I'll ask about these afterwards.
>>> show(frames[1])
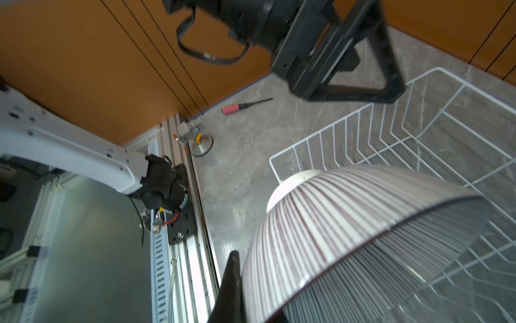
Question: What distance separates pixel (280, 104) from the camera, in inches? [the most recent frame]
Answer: 20.9

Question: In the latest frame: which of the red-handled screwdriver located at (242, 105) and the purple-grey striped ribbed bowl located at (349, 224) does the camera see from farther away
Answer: red-handled screwdriver

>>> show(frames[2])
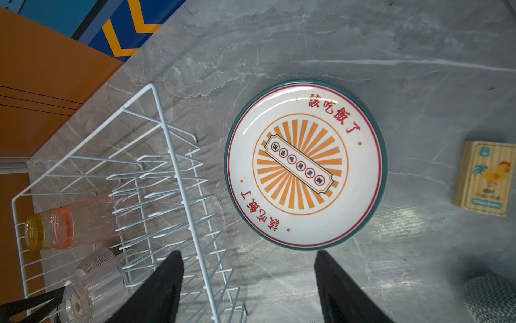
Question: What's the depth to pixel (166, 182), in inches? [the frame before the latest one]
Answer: 15.0

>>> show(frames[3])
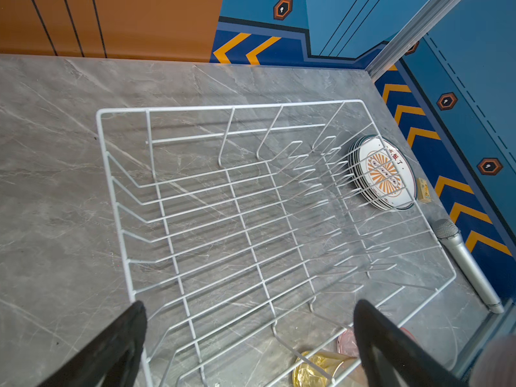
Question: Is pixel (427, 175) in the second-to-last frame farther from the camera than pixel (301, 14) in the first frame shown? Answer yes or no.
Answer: yes

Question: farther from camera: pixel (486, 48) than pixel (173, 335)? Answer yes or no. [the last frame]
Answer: yes

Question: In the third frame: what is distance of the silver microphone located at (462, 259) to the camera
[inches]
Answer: 21.2

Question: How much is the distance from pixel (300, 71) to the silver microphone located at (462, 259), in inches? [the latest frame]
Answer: 23.3

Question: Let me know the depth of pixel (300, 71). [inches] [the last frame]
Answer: 22.9

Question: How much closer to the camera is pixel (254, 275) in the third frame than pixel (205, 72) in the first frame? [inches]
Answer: 8.9

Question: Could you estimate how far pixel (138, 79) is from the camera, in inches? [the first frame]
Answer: 20.6

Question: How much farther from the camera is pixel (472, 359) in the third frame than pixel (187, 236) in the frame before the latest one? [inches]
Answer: 5.5

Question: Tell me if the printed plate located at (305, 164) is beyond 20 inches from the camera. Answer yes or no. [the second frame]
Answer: no

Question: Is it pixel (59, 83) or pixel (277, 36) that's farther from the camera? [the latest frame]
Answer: pixel (277, 36)

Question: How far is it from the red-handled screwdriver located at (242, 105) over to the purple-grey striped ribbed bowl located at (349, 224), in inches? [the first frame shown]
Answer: 20.9

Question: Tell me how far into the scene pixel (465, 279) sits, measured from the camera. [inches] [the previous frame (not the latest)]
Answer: 7.0

